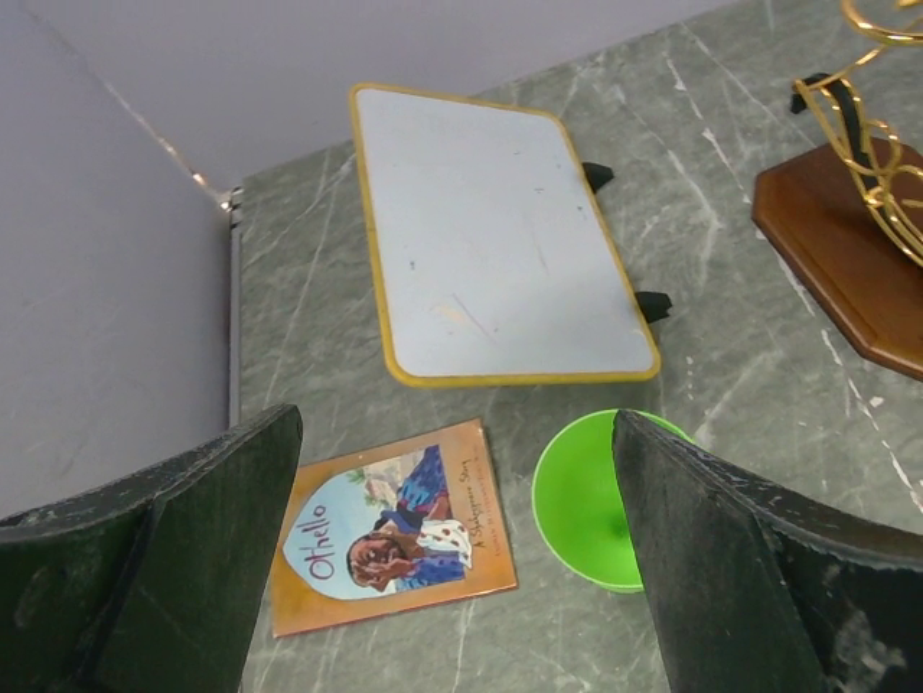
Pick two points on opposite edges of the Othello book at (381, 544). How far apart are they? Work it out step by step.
Real size ≈ 12.8 cm
Opposite edges: (362, 453), (396, 611)
Apparent size = √((396 − 362)² + (611 − 453)²) = 162 px
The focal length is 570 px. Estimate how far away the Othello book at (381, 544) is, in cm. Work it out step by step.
Depth = focal length × real size ÷ apparent size = 570 × 12.8 ÷ 162 = 45.0 cm
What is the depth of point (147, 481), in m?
0.091
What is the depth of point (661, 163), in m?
0.536
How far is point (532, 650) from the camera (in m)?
0.392
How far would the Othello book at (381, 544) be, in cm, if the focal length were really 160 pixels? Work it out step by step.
Depth = focal length × real size ÷ apparent size = 160 × 12.8 ÷ 162 = 12.6 cm
